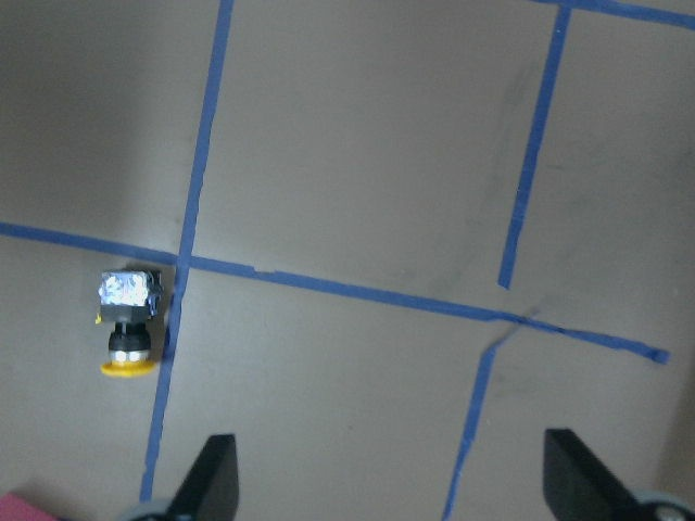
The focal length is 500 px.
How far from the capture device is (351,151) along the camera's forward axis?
0.376m

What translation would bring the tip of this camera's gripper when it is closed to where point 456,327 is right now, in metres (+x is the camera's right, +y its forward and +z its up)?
(0.070, 0.226, 0.008)

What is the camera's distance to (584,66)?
366 millimetres

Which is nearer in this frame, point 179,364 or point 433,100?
point 433,100

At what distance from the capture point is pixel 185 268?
389 millimetres

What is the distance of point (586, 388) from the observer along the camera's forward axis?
38.8cm

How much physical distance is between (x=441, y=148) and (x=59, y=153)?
289mm

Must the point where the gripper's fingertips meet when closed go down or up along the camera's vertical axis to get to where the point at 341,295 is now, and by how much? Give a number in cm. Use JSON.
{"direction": "up", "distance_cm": 3.2}

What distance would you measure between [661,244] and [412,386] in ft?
0.708

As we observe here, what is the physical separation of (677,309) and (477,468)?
19.5cm

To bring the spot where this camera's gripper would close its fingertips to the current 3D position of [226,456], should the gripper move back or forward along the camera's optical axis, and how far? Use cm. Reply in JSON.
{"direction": "back", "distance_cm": 2.6}

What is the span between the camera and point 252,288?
388 millimetres

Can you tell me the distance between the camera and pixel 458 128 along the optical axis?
373mm

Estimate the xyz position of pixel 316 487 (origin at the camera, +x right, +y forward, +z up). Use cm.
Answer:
(-2.6, 40.1, -18.0)

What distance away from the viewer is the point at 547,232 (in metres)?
0.378

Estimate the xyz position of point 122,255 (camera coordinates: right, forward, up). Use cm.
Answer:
(-17.5, 38.9, 0.5)

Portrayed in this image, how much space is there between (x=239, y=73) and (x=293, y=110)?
4.8 cm

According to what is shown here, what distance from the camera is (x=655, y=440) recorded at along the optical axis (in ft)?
1.281

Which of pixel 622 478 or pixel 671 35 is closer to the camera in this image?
pixel 671 35

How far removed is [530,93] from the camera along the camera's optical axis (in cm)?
36.9

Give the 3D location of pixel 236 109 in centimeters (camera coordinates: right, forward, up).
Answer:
(-8.4, 37.6, 11.4)

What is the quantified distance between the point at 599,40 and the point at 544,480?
336 mm

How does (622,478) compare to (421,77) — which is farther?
(622,478)

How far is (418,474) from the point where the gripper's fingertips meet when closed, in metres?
0.265

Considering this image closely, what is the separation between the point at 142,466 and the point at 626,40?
1.612 feet
